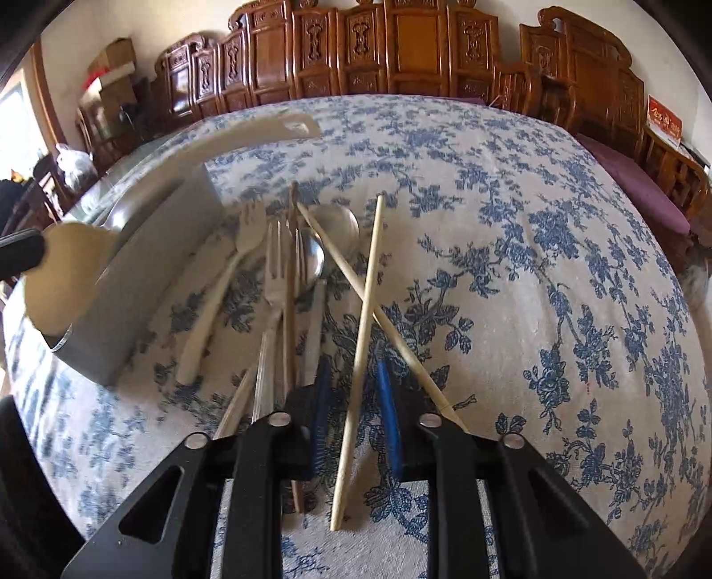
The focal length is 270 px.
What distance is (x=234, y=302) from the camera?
0.165m

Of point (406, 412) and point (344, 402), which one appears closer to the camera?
point (406, 412)

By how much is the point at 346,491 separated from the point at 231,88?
5.520 ft

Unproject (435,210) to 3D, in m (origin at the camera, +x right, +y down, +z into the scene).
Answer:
(0.064, -0.071, 0.202)

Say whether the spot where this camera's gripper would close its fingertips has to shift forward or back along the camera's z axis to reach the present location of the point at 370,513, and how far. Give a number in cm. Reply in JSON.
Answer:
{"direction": "back", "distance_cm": 3.9}

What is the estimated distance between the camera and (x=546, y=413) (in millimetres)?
104

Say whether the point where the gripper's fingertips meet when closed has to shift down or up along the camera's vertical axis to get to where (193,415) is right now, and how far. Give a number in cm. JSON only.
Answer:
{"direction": "down", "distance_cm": 2.6}

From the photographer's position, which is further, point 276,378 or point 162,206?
point 162,206

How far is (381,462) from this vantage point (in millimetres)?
104

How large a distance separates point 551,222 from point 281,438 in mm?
251

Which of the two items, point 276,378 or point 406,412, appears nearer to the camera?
point 406,412

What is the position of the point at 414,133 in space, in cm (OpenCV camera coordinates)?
(8.0, -22.4, 31.2)

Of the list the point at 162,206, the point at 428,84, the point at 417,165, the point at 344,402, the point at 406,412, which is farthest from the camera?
the point at 428,84

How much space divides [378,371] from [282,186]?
0.212 m

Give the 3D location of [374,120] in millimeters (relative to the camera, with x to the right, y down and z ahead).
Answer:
(31, -280, 358)

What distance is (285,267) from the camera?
0.583 feet

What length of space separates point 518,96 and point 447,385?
2.701 feet

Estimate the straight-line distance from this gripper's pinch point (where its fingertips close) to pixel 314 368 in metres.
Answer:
0.022

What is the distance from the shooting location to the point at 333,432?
0.114 metres

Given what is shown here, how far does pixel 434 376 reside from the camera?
0.126 m

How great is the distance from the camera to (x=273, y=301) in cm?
16.2

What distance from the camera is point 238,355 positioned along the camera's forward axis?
142mm

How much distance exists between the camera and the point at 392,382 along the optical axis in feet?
0.330

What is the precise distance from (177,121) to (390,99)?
64.04 inches

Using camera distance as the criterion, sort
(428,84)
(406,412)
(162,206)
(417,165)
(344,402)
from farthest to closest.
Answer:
(428,84) → (417,165) → (162,206) → (344,402) → (406,412)

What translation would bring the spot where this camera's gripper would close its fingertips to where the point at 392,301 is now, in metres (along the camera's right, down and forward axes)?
(0.020, -0.036, 0.025)

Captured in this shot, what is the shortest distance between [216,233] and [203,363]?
0.124 m
